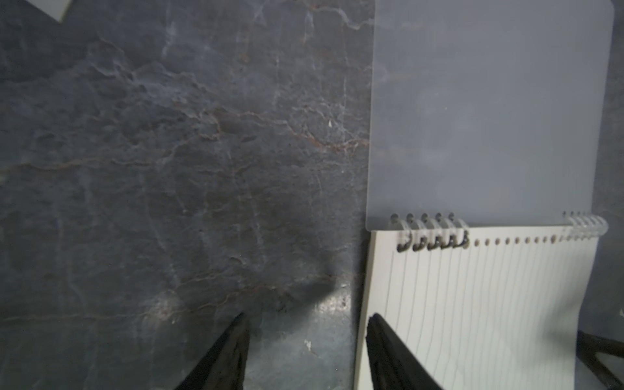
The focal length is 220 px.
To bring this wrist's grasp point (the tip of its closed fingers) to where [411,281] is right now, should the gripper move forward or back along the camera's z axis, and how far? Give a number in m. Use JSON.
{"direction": "forward", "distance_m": 0.025}

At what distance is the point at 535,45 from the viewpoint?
0.452ft

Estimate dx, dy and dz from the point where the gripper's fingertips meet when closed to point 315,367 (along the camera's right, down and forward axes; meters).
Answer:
(0.003, 0.031, 0.016)

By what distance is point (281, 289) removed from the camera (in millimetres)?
102

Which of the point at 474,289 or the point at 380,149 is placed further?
the point at 474,289

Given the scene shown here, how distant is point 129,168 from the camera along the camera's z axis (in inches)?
3.11

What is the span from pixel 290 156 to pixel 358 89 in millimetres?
45

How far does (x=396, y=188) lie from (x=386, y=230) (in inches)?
0.85

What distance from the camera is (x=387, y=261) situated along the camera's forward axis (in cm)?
11.5

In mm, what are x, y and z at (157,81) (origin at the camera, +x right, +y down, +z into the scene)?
(-55, -39, 79)

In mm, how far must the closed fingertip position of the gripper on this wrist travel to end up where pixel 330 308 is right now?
19

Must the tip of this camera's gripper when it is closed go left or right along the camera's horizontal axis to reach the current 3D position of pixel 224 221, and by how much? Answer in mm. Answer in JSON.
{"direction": "left", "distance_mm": 36}

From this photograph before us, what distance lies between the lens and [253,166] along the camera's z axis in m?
0.09

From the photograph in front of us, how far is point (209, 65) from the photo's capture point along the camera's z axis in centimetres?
8.4

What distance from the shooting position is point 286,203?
0.323ft

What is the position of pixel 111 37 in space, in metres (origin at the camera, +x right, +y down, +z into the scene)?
(-0.067, -0.051, 0.074)

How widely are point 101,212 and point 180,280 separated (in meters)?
0.04

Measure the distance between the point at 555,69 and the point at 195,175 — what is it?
9.01 inches

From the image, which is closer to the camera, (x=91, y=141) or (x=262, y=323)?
(x=91, y=141)

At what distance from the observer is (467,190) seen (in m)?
0.13

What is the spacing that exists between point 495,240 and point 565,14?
0.15m

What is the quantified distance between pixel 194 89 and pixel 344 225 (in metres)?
0.08

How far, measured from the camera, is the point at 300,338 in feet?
0.35

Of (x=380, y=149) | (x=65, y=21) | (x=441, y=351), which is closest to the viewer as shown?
(x=65, y=21)

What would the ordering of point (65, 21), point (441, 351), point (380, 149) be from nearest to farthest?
point (65, 21) < point (380, 149) < point (441, 351)

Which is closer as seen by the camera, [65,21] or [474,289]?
[65,21]

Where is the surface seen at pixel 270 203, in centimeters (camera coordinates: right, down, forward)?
(-1.7, 0.3, 9.6)
